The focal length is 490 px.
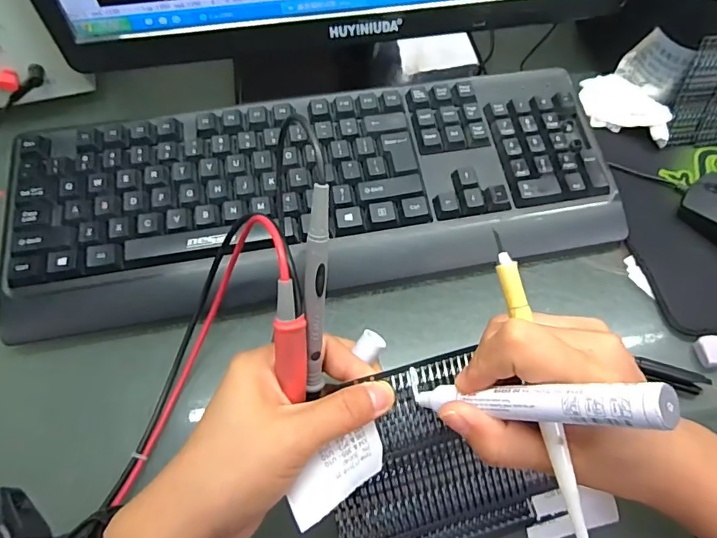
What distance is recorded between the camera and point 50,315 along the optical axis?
345 mm

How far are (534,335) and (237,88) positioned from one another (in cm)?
36.7

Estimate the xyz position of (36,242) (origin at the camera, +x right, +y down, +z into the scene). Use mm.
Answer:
(-214, -18, 346)

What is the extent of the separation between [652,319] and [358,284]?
0.211 metres

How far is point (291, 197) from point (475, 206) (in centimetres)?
13.3

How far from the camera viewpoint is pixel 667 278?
0.337 meters

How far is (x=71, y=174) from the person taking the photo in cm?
36.8

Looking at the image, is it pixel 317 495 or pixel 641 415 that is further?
pixel 317 495

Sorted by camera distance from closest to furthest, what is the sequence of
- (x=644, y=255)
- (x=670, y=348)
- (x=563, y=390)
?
(x=563, y=390) → (x=670, y=348) → (x=644, y=255)

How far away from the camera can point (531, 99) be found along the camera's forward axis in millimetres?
385

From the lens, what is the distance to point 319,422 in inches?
9.08

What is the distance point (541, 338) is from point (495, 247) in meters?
0.166

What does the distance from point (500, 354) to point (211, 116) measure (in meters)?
0.293

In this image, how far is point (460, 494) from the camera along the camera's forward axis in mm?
267

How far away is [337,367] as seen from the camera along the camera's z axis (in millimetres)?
263

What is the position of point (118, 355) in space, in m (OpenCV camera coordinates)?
(-0.161, 0.059, 0.346)

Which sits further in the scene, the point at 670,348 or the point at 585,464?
the point at 670,348

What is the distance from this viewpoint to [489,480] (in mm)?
269

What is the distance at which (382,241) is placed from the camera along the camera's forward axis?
0.351m

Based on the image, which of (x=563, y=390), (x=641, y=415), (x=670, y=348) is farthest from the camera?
(x=670, y=348)

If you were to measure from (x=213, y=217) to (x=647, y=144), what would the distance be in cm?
36.5

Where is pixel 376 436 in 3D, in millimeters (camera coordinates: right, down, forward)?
(10, 89, 258)

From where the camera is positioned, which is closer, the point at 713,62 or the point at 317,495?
the point at 317,495
